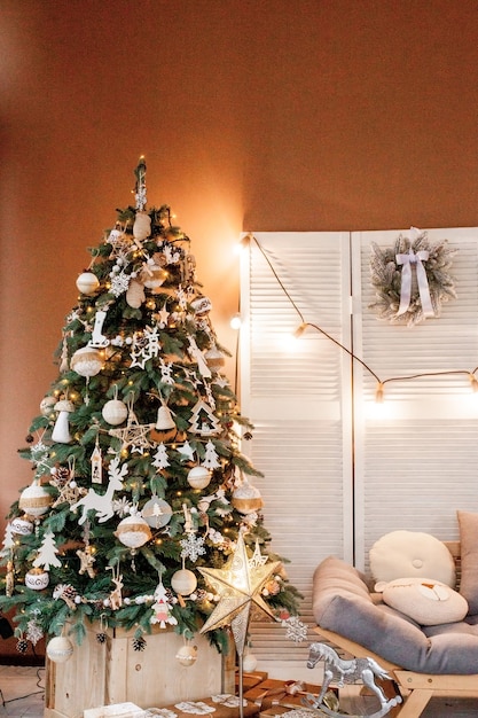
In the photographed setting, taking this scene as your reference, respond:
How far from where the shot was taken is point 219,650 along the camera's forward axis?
289 centimetres

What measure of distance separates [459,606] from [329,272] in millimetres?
1733

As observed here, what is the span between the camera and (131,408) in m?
2.89

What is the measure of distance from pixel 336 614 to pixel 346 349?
4.78ft

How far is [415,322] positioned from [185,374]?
4.48 feet

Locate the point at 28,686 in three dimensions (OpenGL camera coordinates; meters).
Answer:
(-0.99, -1.53, -3.52)

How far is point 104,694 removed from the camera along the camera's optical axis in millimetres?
2828

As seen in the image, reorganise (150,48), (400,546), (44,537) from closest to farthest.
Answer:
(44,537) < (400,546) < (150,48)

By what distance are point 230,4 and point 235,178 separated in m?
0.97

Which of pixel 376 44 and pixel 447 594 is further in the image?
pixel 376 44

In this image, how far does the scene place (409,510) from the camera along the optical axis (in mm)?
3764

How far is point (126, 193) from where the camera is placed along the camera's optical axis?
399 cm

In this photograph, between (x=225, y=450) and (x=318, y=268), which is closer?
(x=225, y=450)

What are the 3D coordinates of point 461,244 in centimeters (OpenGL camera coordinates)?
(115, 59, -390)

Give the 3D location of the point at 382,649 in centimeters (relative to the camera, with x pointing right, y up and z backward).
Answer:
(54, -110, -284)

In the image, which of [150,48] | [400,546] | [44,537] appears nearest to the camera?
[44,537]

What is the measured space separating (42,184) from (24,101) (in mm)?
470

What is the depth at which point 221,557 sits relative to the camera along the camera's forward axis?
2957 mm

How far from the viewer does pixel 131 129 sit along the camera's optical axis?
4.05 metres

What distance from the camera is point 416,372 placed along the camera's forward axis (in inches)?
151

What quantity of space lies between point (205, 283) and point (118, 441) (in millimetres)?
1355

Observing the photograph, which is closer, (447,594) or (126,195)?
(447,594)

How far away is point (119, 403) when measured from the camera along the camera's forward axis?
286 centimetres
